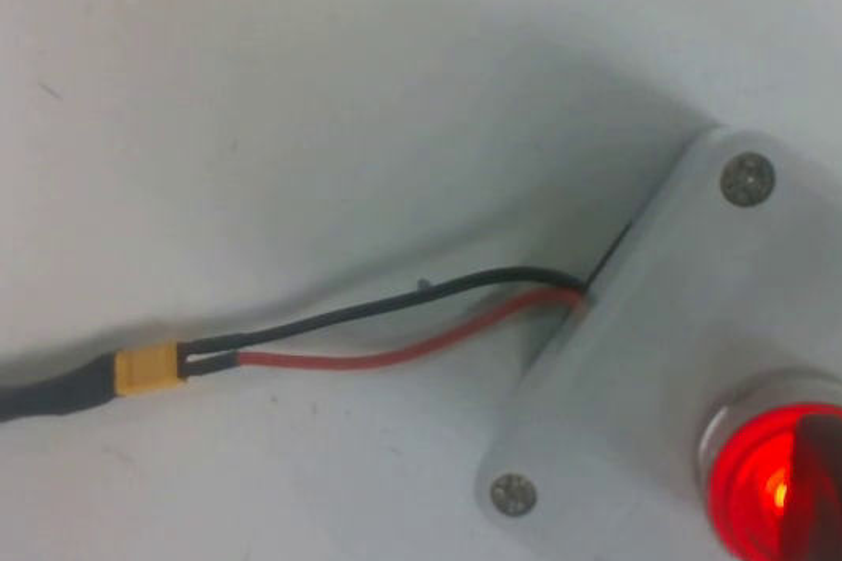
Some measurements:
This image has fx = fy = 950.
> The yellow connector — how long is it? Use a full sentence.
Based on the photo, the length of the yellow connector is estimated at 1.5 centimeters.
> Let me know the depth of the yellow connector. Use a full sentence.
The camera sees the yellow connector at a depth of 21.7 centimeters.
